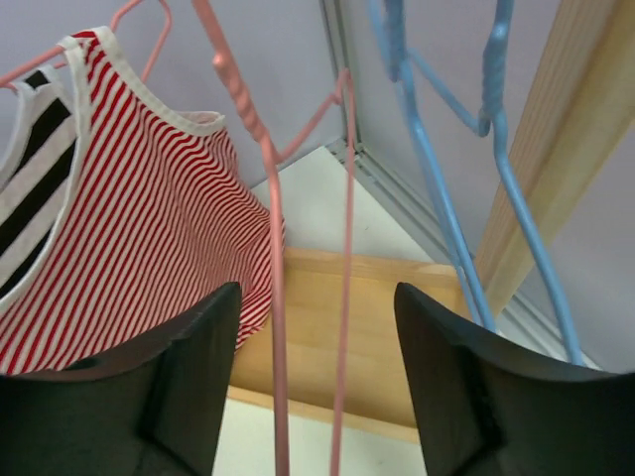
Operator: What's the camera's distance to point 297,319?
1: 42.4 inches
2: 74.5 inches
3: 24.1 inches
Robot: 3
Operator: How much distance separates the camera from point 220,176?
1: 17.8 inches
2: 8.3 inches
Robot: 1
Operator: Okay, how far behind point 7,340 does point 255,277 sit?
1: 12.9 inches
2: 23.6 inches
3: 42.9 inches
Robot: 1
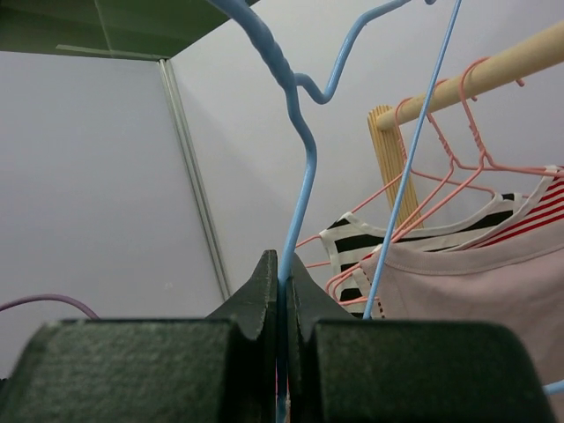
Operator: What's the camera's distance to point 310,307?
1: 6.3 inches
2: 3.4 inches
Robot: 2
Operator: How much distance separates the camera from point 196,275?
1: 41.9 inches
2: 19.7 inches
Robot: 1
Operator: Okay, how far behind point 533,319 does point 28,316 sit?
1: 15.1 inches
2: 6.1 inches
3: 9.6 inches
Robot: 1
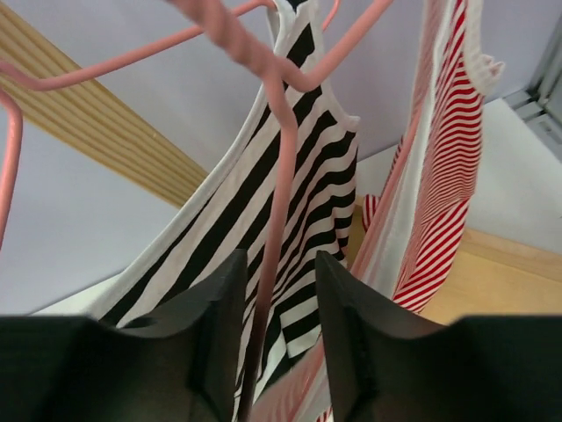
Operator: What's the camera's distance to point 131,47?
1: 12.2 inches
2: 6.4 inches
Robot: 1
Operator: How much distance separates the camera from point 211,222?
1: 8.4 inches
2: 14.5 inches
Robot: 1
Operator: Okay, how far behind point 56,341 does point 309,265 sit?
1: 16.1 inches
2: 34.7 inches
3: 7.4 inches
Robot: 1
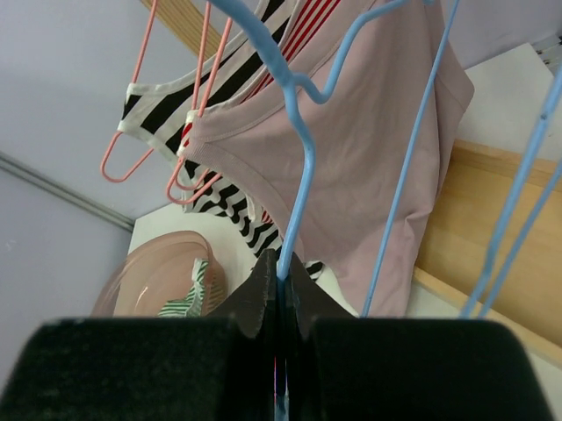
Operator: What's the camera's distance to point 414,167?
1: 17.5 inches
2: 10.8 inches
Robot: 1
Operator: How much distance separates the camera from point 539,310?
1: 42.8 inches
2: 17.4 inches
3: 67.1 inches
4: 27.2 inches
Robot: 2
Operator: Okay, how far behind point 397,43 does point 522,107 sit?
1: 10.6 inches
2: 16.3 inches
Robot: 1
